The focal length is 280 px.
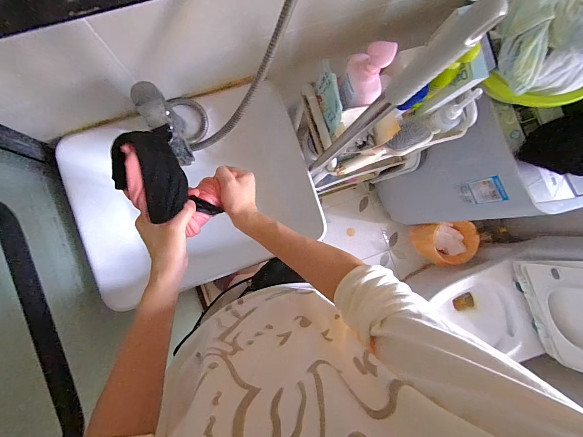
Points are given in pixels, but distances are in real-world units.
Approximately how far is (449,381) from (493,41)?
0.568 m

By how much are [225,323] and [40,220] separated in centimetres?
36.0

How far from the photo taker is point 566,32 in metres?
0.435

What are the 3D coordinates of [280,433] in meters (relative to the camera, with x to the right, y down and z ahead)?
(-0.009, 0.181, 0.237)

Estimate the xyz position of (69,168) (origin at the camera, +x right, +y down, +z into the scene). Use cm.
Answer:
(-40.1, -9.1, 50.8)

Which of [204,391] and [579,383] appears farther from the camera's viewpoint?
[579,383]

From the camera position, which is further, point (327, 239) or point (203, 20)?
point (327, 239)

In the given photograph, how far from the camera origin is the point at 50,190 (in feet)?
1.667

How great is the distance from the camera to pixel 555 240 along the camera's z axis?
0.882 metres

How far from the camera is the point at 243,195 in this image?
40.6 centimetres

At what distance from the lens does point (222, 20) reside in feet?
1.350

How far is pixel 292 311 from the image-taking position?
15.26 inches

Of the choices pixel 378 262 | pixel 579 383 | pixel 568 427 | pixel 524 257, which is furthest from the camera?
pixel 378 262

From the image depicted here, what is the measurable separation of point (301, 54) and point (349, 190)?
76.5cm

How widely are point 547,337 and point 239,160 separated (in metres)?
1.032

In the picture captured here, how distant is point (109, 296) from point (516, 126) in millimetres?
862

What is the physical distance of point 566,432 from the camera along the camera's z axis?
13.6cm

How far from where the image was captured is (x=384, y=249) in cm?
124.6

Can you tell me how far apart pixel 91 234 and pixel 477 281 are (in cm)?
116.7

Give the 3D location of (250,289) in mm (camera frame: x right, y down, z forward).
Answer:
(-79, 136, 538)

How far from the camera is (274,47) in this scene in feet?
1.172

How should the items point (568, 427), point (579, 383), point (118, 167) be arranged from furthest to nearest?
point (579, 383), point (118, 167), point (568, 427)

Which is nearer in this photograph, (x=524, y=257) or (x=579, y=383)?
(x=579, y=383)
